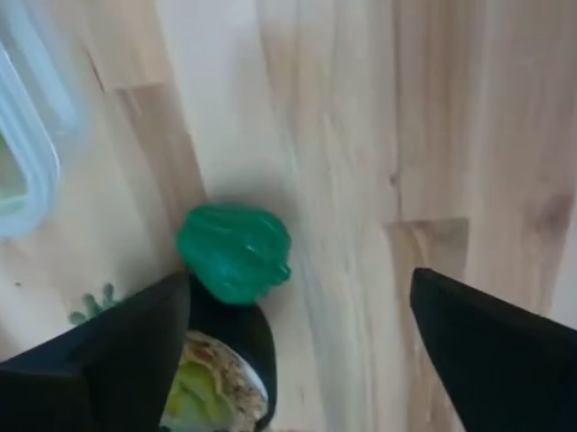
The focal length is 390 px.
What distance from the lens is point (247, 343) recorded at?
18.8 cm

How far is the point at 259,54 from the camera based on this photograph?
169 millimetres

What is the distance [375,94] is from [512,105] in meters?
0.056

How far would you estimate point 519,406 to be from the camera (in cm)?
6.9

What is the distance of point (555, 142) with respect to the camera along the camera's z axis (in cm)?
17.3

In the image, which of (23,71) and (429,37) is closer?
(429,37)

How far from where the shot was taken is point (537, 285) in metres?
0.211

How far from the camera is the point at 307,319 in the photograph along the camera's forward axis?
24.3cm

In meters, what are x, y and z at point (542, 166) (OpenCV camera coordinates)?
(0.112, -0.022, 0.179)

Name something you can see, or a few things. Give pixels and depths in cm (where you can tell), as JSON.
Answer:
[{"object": "clear plastic tub", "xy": [6, 156]}, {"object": "pale wooden worktop", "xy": [356, 156], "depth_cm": 18.7}]

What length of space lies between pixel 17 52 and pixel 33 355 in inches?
7.13

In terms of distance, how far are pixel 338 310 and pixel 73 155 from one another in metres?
0.175

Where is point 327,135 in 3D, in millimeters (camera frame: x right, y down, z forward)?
(18, -38, 183)

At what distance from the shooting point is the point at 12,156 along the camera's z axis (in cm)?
21.0

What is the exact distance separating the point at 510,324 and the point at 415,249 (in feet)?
0.454

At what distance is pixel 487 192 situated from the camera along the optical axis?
0.188m

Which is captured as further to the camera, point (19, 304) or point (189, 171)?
point (19, 304)

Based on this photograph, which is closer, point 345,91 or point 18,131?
point 18,131
